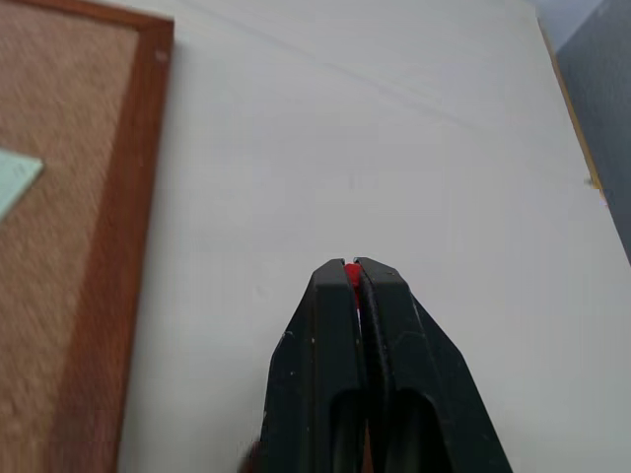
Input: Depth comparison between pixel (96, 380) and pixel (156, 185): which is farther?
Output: pixel (156, 185)
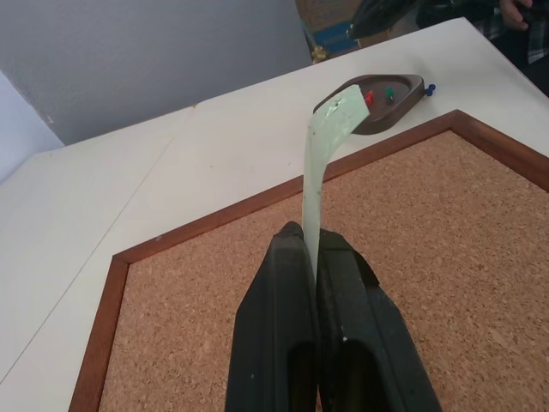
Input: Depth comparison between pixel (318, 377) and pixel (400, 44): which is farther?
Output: pixel (400, 44)
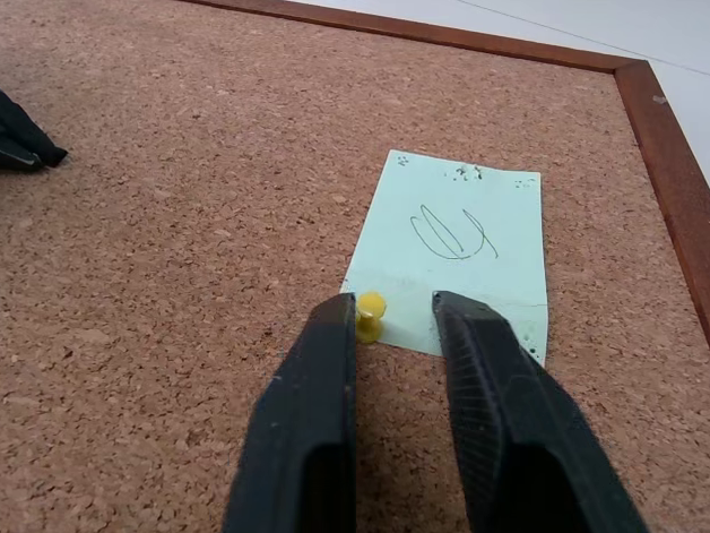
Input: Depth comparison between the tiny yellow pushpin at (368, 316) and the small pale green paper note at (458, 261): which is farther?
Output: small pale green paper note
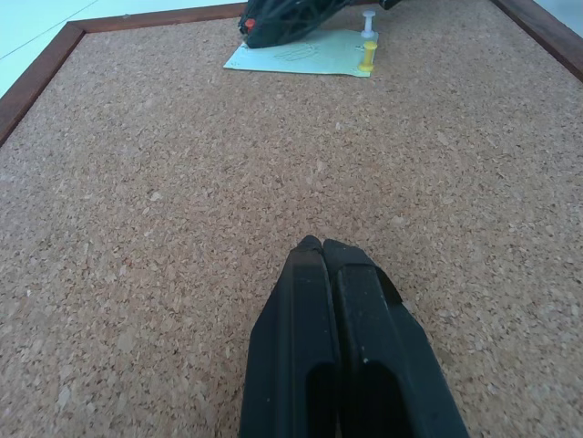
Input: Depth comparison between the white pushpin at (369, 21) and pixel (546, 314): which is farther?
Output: white pushpin at (369, 21)
